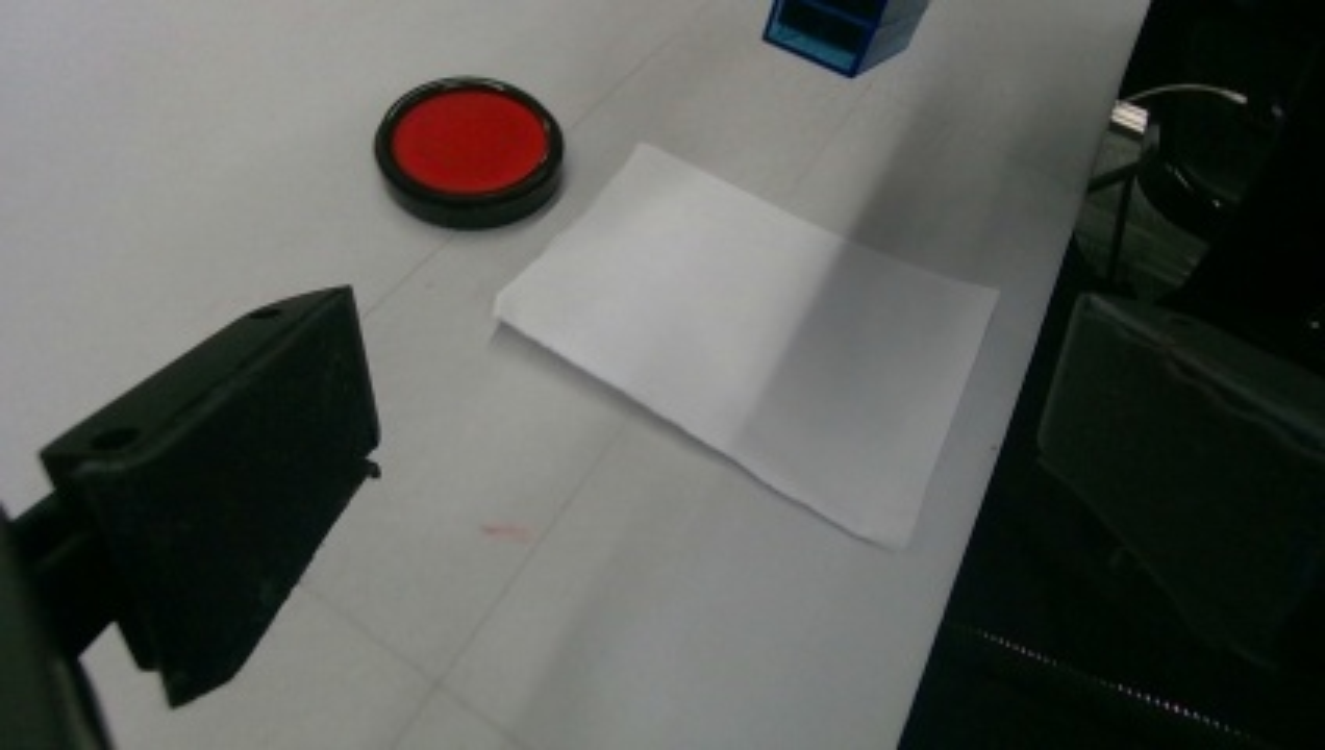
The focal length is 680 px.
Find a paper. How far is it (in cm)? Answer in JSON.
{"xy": [789, 342], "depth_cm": 23.5}
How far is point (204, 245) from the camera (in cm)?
22.9
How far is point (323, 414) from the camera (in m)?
0.075
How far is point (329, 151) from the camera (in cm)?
25.8
